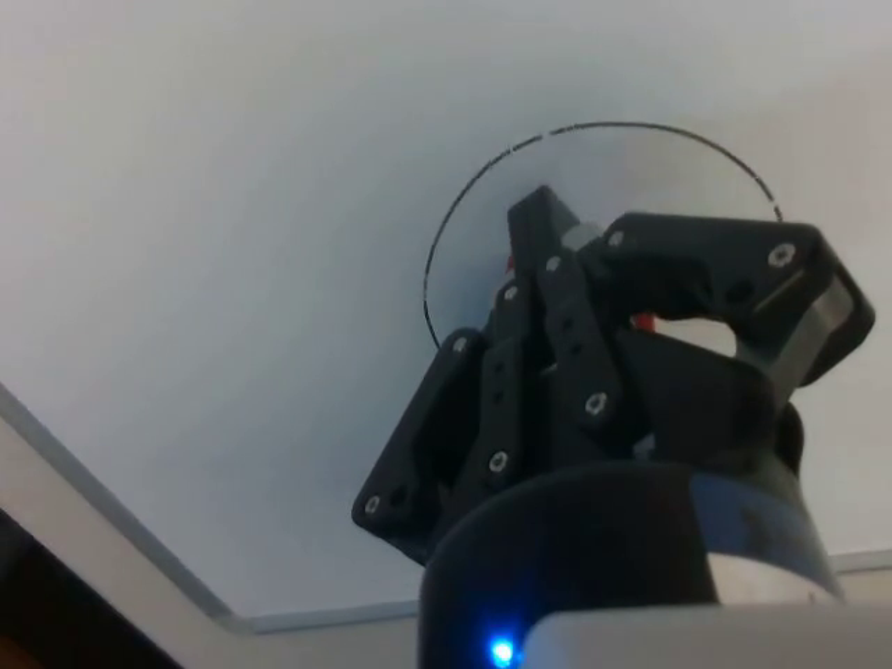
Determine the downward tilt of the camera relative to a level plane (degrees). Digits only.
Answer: 46
